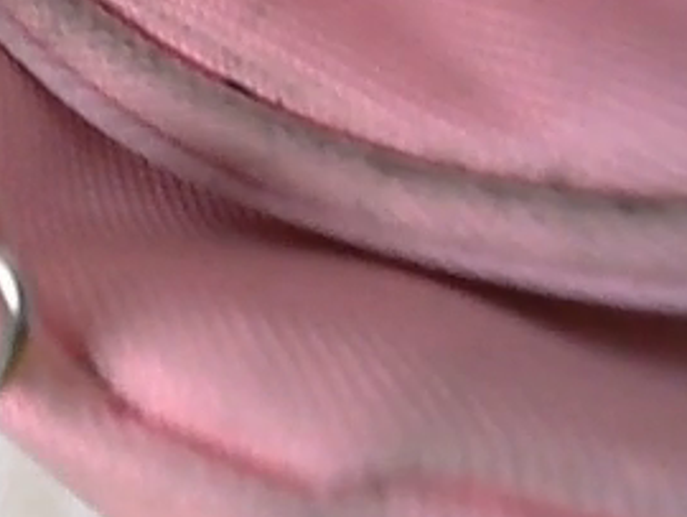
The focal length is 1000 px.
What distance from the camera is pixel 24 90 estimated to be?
6.6cm

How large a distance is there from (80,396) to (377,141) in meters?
0.025

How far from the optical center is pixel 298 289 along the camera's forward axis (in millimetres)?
65

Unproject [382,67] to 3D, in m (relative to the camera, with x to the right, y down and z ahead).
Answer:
(0.002, -0.012, 0.065)

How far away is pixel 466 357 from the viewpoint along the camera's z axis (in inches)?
2.49

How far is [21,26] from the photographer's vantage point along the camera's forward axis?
6.6cm

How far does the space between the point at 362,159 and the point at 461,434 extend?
1.8cm

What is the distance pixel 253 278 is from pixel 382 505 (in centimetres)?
1.6

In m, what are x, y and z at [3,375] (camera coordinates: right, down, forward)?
(-0.021, 0.007, 0.059)

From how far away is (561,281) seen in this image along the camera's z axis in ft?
0.218

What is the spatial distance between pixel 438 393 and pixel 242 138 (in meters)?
0.020

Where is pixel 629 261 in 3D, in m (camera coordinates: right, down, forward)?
(0.017, 0.000, 0.065)

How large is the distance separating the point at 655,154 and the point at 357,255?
0.76 inches

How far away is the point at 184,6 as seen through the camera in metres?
0.064

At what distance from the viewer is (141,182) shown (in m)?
0.069

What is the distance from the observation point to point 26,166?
65 millimetres

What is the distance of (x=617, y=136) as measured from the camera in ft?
0.208
